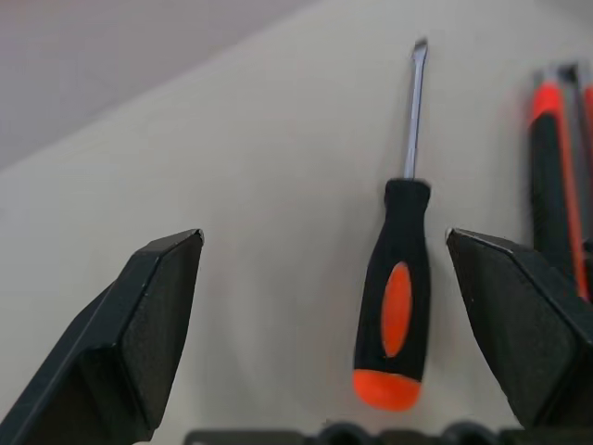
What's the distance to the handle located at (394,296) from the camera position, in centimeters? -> The camera is 12.4 centimeters from the handle located at (394,296).
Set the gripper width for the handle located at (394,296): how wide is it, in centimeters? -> It measures about 2.2 centimeters.
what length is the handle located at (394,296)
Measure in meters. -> My estimate is 0.083 meters.
